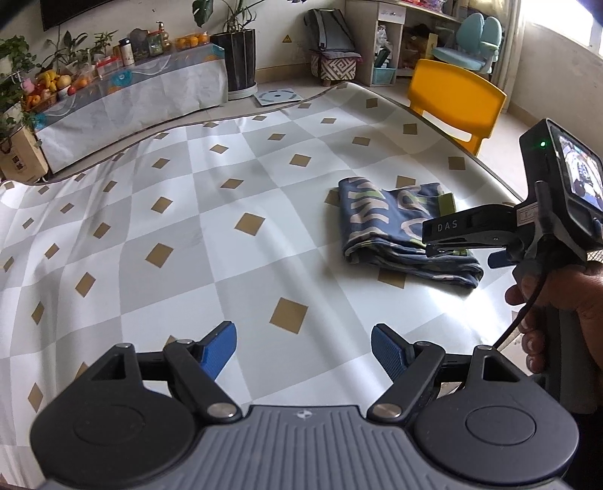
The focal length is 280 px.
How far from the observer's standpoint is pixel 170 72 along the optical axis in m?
1.202

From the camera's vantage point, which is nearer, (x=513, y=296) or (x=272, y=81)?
(x=513, y=296)

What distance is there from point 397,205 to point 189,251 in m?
0.390

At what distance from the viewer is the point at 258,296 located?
1.334 ft

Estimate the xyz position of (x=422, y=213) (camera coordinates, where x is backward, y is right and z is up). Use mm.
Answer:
(-486, 223, 89)

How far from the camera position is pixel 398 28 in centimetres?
143.9

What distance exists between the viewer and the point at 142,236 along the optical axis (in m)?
0.499

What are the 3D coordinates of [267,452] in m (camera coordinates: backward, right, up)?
(-0.047, -0.007, -0.039)

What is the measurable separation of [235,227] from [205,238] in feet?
0.190

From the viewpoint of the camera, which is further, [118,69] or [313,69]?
[313,69]

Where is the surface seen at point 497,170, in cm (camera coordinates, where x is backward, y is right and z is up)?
(-115.5, 101.9, 47.7)

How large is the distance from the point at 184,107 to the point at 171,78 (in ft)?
0.716

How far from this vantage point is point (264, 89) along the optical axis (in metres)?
1.664

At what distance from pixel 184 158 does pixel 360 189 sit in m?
0.499

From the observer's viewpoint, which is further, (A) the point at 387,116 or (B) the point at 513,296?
(A) the point at 387,116

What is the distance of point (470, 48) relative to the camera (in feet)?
4.594

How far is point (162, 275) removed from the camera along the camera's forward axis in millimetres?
426

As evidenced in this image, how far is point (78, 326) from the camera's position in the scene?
1.185ft

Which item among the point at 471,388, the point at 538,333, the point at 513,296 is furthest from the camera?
the point at 513,296

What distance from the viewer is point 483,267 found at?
440 mm

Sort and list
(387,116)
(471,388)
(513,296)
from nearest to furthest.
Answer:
(471,388)
(513,296)
(387,116)

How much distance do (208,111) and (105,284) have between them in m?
1.446

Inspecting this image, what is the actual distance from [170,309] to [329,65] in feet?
6.169
